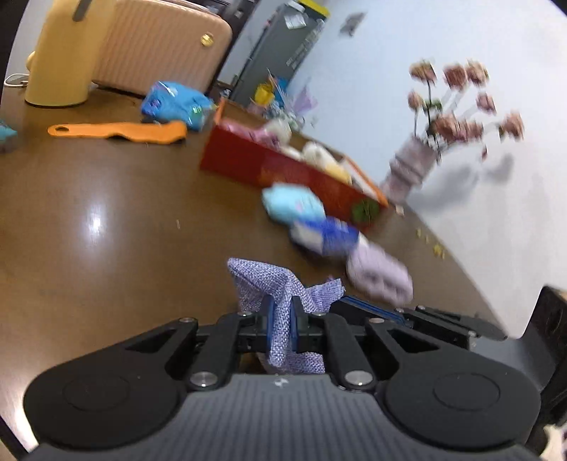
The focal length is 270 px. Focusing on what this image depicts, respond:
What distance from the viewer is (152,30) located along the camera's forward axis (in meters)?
0.381

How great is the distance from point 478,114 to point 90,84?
4.021 feet

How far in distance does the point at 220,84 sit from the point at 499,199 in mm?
4619

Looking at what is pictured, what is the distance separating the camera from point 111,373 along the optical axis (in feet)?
0.169

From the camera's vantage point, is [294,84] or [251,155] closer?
[251,155]

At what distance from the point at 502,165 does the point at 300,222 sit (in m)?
0.847

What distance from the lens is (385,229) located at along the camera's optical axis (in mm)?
568

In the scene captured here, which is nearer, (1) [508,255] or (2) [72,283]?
(2) [72,283]

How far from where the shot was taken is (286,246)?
314 millimetres

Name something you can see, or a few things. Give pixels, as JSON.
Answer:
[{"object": "purple mesh pouch", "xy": [284, 287]}]

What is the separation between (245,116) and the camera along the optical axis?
1.702 feet

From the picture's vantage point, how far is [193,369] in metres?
0.061

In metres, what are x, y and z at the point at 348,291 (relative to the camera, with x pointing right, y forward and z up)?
(0.078, 0.303, -0.064)

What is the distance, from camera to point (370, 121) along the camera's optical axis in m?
1.386

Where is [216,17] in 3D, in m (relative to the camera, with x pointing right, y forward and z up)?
(-0.143, 0.411, 0.472)

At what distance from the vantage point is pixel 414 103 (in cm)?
70.7

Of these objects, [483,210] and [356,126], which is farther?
[356,126]

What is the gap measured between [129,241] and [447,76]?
2.603 feet
